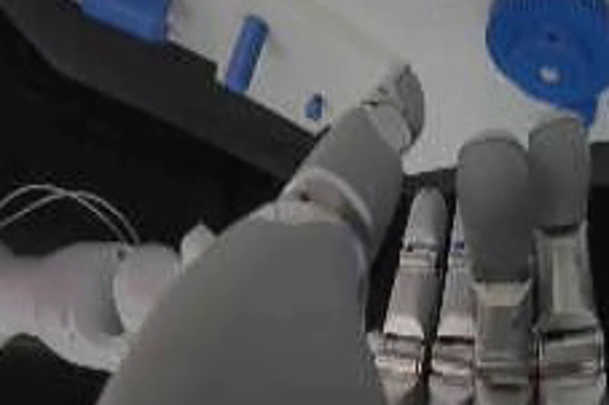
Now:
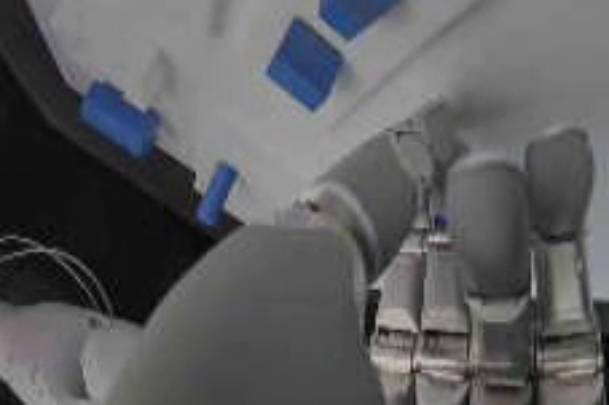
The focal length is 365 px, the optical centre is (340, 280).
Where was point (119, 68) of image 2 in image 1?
out of view
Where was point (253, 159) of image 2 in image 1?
[287, 3]
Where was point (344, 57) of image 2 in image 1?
out of view
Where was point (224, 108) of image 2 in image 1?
out of view
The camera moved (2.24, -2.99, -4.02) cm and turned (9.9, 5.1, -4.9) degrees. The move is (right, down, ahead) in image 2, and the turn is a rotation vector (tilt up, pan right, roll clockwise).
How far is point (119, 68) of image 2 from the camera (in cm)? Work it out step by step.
Same point in image 1: out of view, so can't triangulate
Depth ≈ 19.5 cm
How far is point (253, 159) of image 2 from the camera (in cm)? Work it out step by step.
Same point in image 1: (287, 3)
Lens distortion: too large to triangulate
Depth ≈ 24.0 cm
